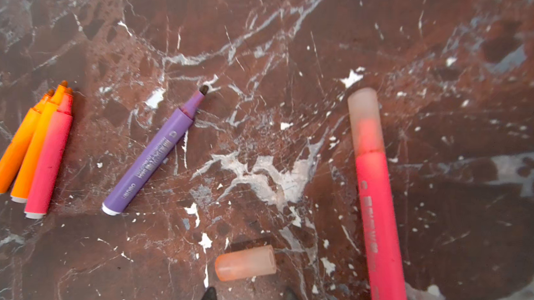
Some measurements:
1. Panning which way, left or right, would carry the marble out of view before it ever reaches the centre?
Right
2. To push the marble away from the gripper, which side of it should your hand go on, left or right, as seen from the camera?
Right
